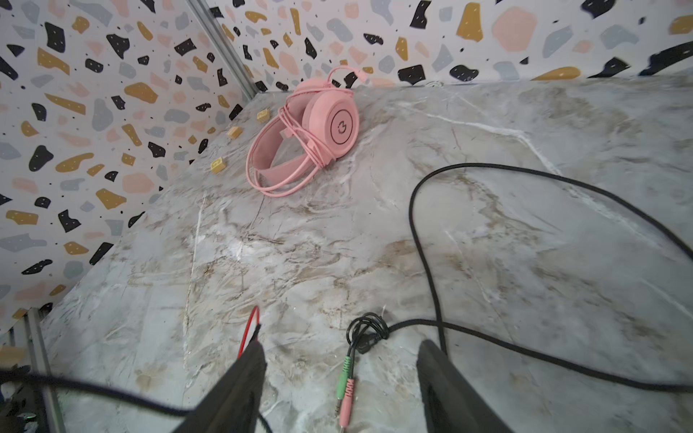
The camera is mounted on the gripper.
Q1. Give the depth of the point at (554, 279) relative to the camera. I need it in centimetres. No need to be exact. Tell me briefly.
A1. About 22 centimeters from the camera.

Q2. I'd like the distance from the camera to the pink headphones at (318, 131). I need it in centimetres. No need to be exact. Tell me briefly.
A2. Estimated at 37 centimeters.

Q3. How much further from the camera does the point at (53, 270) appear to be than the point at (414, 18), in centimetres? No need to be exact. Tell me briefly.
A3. Roughly 11 centimeters farther from the camera.

